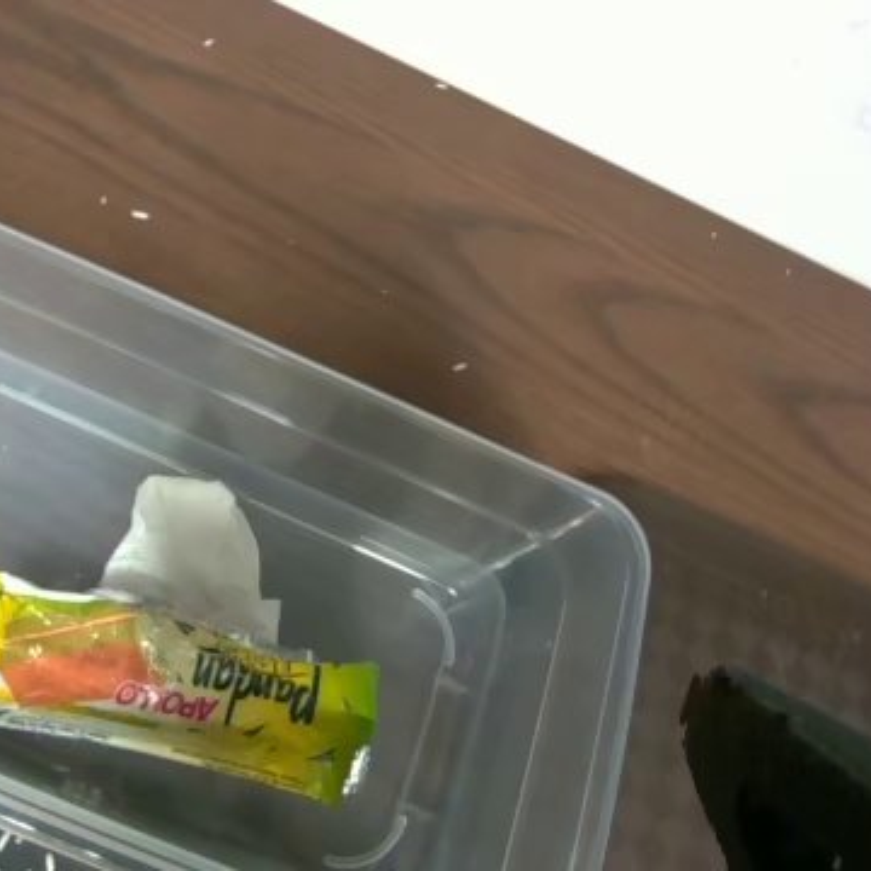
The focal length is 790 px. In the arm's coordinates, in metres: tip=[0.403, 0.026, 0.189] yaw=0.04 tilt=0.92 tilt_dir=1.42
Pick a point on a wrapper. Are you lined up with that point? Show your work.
Wrapper: at (83, 666)
Going straight down, the gripper lands at: (186, 777)
Gap right in the picture ≈ -0.037 m
Gap up in the picture ≈ 0.030 m
Picture right, in the arm's axes = (cos(yaw), sin(yaw)) = (cos(0.04), sin(0.04)) = (0.999, 0.040)
Picture up, in the arm's axes = (-sin(yaw), cos(yaw)) = (-0.040, 0.999)
Move = gap right * picture right + gap up * picture up = -0.037 * (0.999, 0.040) + 0.030 * (-0.040, 0.999) = (-0.038, 0.028) m
Target = tip + move = (0.403, 0.026) + (-0.038, 0.028) = (0.365, 0.054) m
Distance to move = sqrt((-0.038)^2 + 0.028^2) = 0.047 m
Lined up (within 0.02 m)? 0.047 >= 0.02, so no
